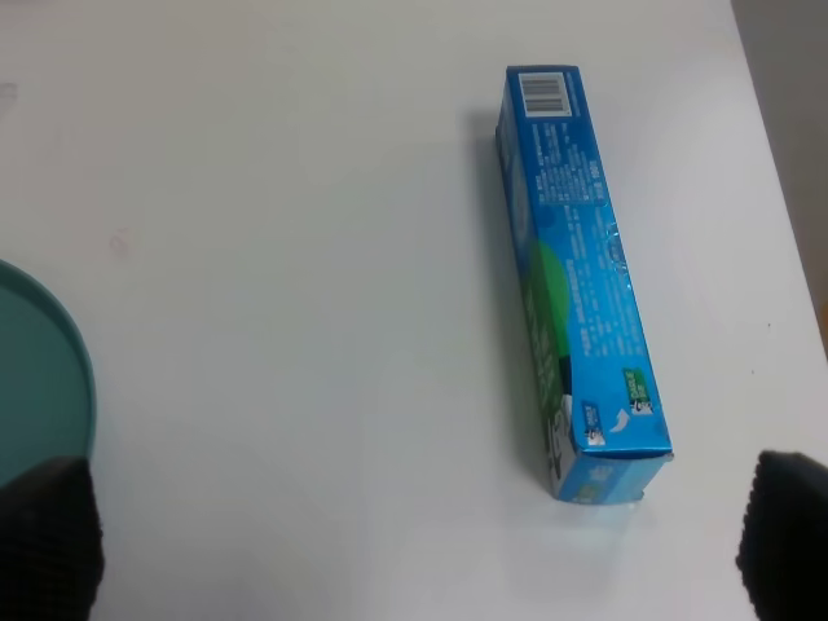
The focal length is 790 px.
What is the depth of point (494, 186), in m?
0.477
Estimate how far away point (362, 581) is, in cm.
35.0
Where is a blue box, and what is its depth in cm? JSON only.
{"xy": [576, 278], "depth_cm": 37.6}
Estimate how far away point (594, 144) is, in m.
0.422
